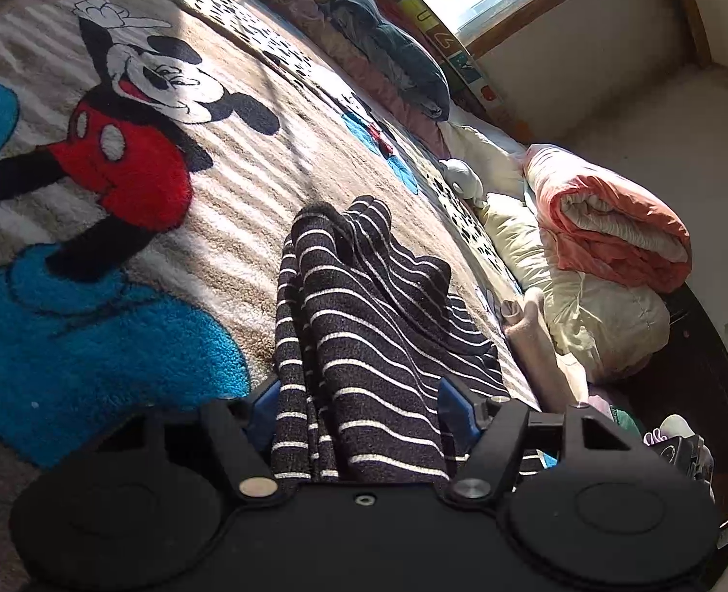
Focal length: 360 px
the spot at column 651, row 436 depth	17.6 inches
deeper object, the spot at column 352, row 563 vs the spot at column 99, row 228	the spot at column 99, row 228
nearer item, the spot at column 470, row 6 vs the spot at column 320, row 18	the spot at column 320, row 18
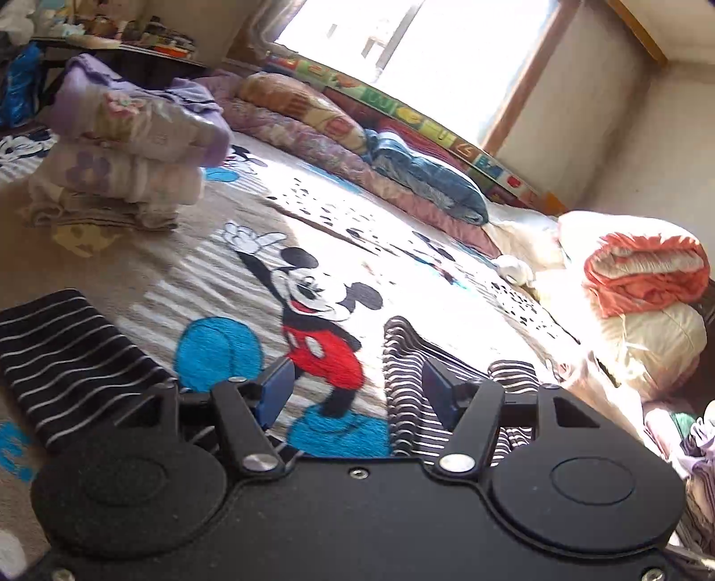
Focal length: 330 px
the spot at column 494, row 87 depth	59.7 inches
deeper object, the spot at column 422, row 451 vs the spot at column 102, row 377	the spot at column 422, row 451
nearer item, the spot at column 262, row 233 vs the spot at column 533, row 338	the spot at column 262, row 233
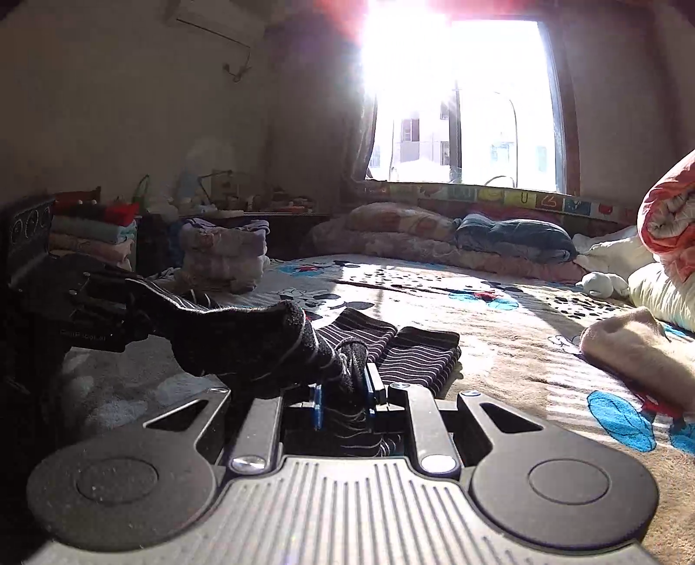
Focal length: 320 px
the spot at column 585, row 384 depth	12.6 inches
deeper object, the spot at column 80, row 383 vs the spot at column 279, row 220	the spot at column 279, row 220
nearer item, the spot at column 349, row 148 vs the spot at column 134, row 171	the spot at column 134, row 171
